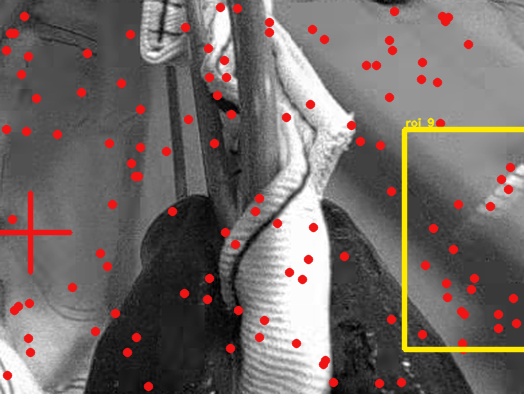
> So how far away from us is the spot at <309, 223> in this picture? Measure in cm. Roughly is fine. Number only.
6
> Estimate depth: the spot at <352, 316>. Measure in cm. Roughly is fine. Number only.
6
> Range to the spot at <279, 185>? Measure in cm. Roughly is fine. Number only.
6
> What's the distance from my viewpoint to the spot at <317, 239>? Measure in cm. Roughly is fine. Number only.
6
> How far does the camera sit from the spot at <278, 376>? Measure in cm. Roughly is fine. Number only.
6
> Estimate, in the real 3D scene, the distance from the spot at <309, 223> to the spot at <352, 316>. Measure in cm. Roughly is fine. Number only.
1
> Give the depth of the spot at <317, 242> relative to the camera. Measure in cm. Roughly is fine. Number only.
6
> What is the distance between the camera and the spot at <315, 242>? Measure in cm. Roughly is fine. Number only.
6
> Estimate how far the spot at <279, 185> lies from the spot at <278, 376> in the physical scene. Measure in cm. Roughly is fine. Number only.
2
